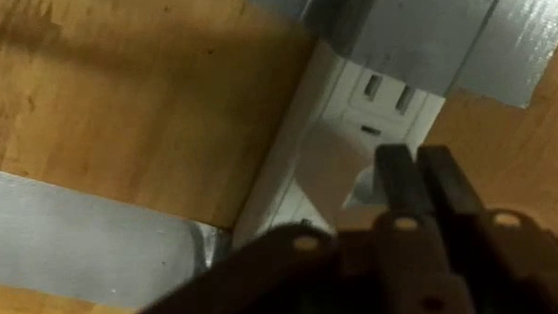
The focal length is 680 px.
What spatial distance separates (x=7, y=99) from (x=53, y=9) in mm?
35

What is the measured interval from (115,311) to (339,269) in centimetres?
17.9

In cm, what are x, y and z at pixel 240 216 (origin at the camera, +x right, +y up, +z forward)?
(-1.5, -2.3, 26.4)

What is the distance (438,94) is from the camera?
23.0 cm

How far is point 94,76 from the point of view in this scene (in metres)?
0.235

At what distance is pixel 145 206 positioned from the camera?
0.850 ft

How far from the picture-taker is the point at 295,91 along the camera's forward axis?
0.805ft

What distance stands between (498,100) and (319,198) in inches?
3.49

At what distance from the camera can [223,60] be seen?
9.45 inches

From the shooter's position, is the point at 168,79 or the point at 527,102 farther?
the point at 527,102

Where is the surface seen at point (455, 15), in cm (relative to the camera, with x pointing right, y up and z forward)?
(5.7, 4.5, 21.8)

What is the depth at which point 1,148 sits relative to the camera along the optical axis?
0.787 feet

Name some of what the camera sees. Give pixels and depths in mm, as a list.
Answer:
- power strip (381,111): 228 mm

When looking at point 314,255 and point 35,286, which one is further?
point 35,286

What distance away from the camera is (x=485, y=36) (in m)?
0.253

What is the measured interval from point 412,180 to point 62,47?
0.135 meters

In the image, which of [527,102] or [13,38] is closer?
[13,38]

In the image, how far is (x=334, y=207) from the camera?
8.79 inches
